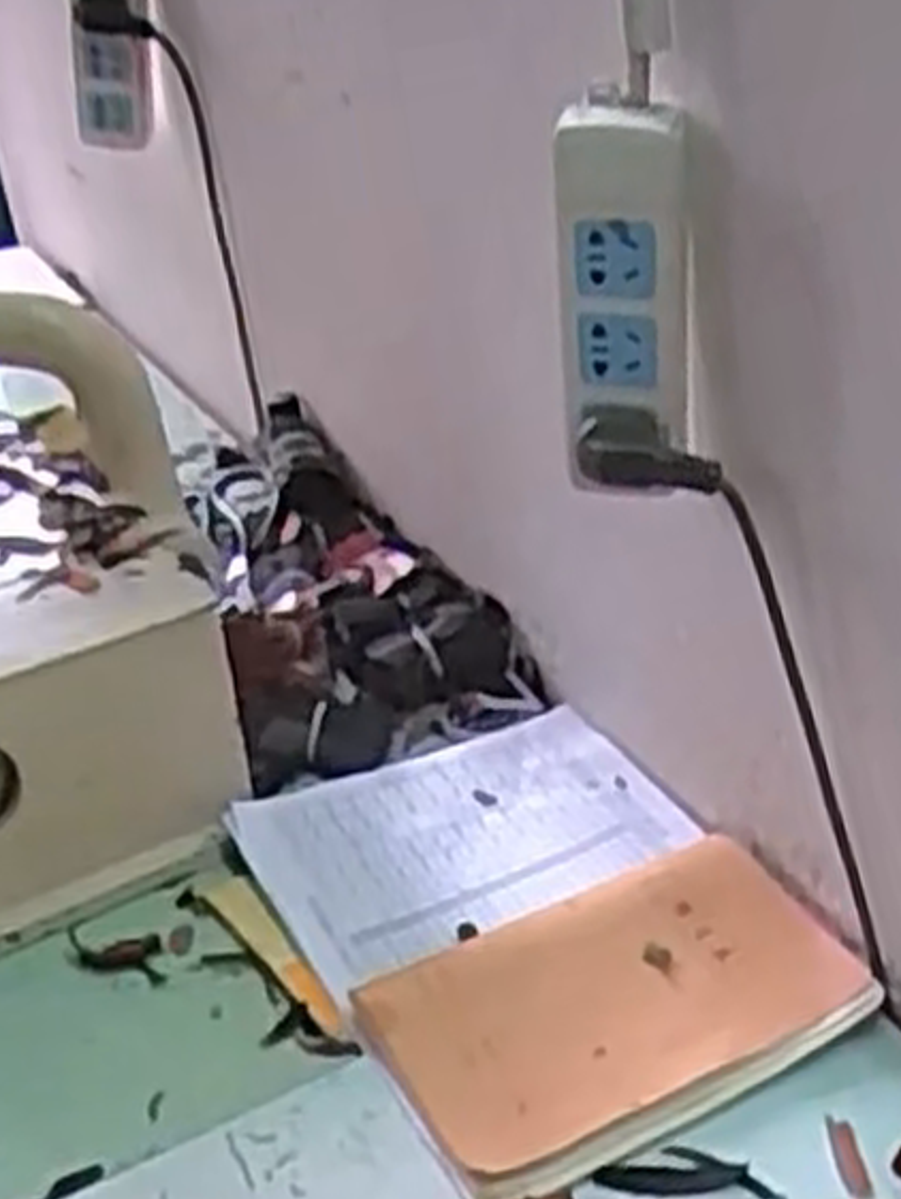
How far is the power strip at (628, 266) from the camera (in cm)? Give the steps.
Opposite edges: (584, 98), (599, 485)
True size ≈ 16.6 cm
Size in the image = √((599 - 584)² + (485 - 98)²) = 387 px
Focal length ≈ 1670 px
Distance from the camera = focal length · true size / size in the image = 1670 · 16.6 / 387 = 71.6 cm
